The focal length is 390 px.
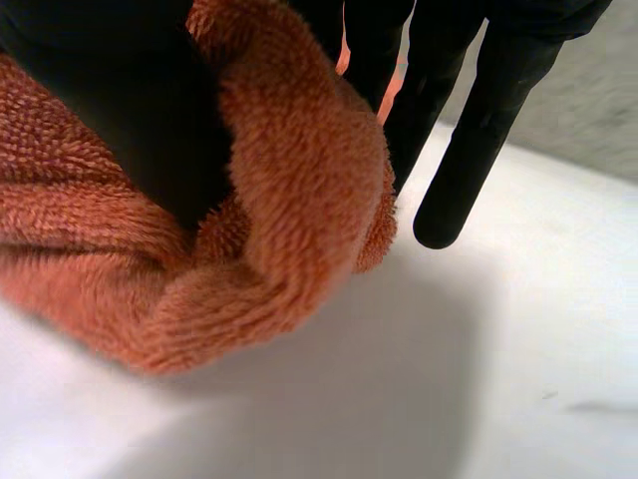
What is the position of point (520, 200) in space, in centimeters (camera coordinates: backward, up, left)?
(-29.3, 2.7, -15.4)

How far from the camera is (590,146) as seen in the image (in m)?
0.518

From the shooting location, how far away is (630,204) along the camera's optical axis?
371 mm

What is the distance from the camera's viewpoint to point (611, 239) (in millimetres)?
256

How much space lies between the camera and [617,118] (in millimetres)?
495

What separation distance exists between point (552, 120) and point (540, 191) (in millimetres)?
269

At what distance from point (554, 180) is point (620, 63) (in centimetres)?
22.4

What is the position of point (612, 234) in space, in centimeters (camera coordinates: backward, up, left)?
(-26.8, 0.2, -20.5)

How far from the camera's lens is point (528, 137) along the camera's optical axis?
557 mm

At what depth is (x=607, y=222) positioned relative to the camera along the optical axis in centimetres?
29.4

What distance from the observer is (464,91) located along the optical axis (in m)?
0.585

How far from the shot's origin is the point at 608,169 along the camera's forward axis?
515 millimetres

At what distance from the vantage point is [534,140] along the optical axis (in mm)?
553

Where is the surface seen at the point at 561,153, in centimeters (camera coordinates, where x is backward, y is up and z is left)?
(-54.0, 11.5, -34.1)

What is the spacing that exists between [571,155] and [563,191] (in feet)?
0.751
